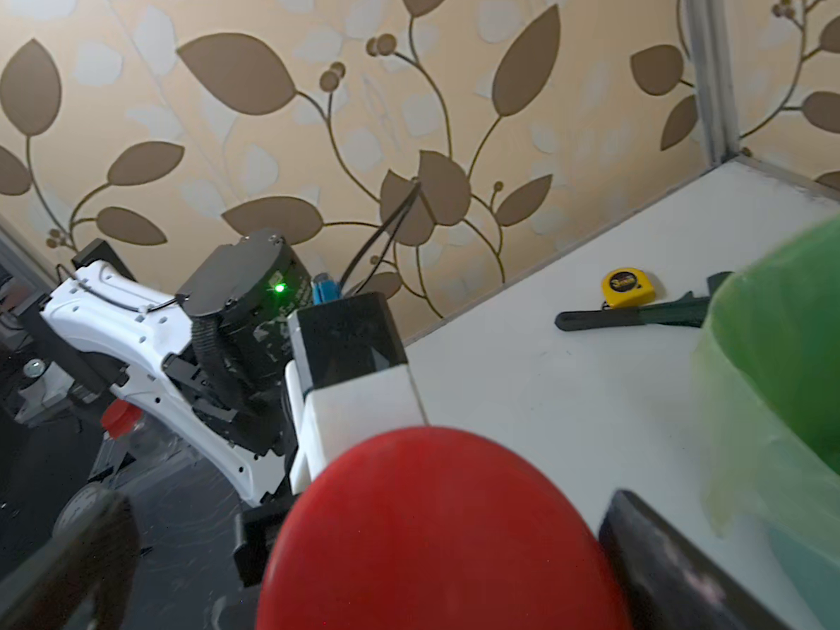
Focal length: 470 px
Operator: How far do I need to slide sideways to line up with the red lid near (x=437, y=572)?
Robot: 1.2 centimetres to the right
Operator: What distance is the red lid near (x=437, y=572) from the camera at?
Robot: around 7.7 centimetres
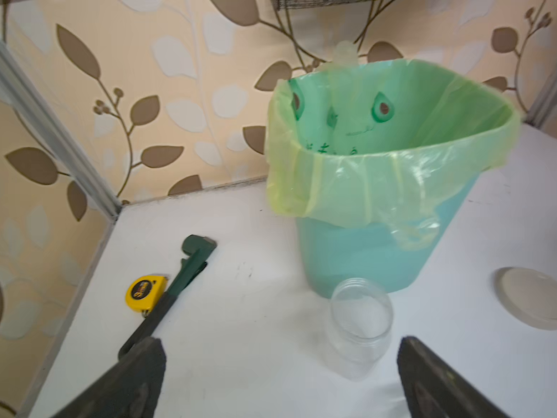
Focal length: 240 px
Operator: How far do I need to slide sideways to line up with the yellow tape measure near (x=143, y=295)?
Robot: 23.1 centimetres to the left
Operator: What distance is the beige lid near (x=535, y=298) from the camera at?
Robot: around 33.3 centimetres
